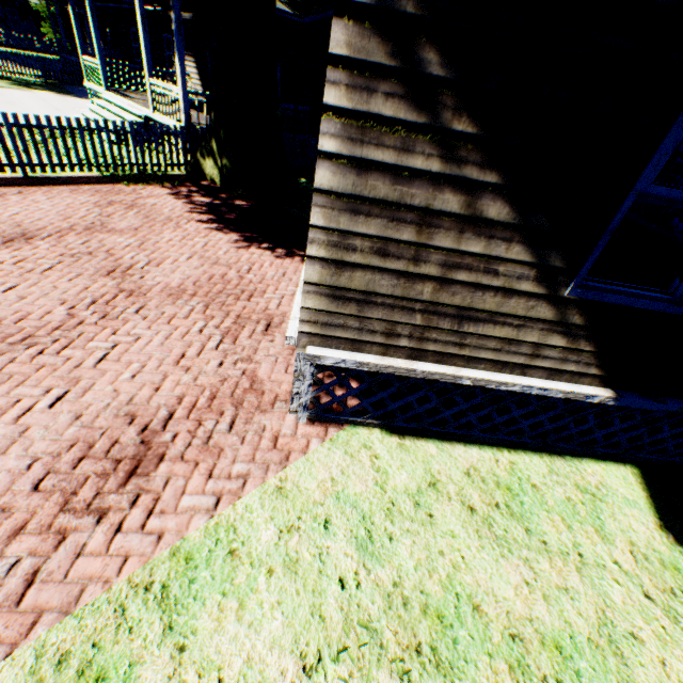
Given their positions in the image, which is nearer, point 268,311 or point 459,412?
point 459,412

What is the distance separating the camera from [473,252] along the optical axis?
2.55 m

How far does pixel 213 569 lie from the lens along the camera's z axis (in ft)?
8.32

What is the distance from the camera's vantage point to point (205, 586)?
8.02 ft

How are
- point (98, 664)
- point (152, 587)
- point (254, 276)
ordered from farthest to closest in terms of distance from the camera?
point (254, 276) > point (152, 587) > point (98, 664)

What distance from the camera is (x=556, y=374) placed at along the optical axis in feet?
10.7

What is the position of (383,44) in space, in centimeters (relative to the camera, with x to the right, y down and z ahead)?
(23, -162, 186)

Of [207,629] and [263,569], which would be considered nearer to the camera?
[207,629]

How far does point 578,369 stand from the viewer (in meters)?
3.22

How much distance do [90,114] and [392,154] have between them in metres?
17.3

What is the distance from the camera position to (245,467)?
126 inches

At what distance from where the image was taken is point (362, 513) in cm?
307

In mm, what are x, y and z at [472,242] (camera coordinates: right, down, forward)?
(960, -725, 2508)

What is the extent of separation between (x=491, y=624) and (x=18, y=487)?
152 inches

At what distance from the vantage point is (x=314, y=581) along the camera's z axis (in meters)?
2.59

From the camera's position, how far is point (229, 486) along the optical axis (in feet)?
10.0

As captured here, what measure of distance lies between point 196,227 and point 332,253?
605cm

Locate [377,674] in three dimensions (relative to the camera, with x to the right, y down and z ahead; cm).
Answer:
(23, 218, 224)

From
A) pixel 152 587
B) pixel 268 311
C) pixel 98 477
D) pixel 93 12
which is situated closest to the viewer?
pixel 152 587

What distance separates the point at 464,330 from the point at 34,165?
10687mm

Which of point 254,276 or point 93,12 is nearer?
point 254,276

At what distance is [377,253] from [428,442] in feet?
7.58

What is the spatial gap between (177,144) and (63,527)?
34.9 ft
